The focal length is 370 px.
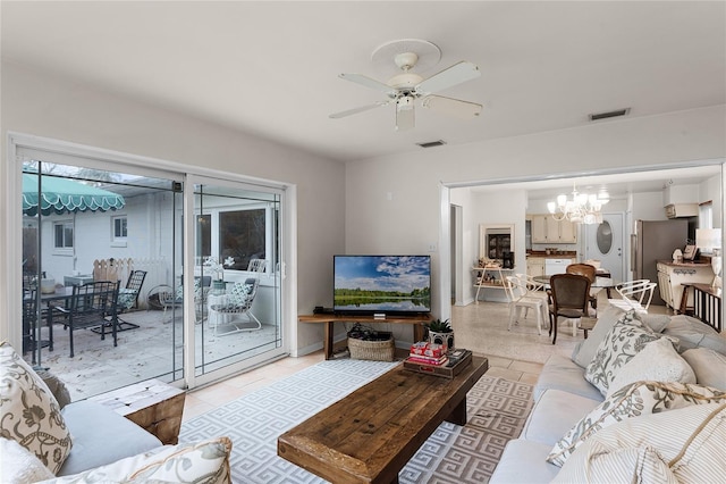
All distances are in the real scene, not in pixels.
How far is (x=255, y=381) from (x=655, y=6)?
3.94 m

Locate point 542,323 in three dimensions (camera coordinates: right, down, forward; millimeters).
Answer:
(2819, 1272, 5742)

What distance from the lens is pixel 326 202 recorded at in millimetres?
4781

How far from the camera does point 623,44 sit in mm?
2080

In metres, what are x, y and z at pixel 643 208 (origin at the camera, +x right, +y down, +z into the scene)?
(6.24, -0.74, 8.14)

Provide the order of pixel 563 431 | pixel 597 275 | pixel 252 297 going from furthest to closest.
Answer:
pixel 597 275 > pixel 252 297 > pixel 563 431

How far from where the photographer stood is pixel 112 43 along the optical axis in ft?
6.68

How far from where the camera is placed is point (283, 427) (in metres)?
2.68

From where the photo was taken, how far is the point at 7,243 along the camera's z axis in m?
2.26

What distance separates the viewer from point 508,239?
7.96 meters

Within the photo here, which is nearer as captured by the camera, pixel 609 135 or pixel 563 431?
pixel 563 431

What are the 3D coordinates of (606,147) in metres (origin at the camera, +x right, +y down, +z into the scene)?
(2.32, -0.90, 3.49)

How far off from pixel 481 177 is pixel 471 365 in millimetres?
2231

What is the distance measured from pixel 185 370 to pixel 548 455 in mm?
3037

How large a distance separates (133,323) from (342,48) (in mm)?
2783

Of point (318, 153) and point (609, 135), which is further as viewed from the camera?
point (318, 153)

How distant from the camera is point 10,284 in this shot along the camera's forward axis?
230 cm

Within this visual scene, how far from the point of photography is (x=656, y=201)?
802 cm

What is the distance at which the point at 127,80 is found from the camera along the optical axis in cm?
248

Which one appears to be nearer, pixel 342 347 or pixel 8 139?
pixel 8 139

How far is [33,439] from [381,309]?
131 inches

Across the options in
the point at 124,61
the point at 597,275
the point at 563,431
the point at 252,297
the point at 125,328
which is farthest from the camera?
the point at 597,275

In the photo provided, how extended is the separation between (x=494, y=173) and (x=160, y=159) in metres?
3.28
